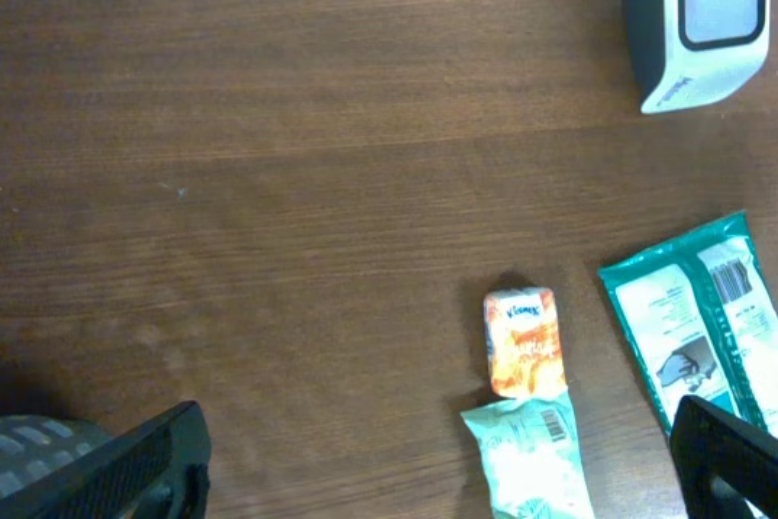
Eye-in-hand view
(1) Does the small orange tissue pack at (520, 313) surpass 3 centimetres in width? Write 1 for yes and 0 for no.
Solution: 1
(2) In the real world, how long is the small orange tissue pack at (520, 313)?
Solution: approx. 7.8 centimetres
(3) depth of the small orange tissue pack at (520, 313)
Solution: approx. 34.8 centimetres
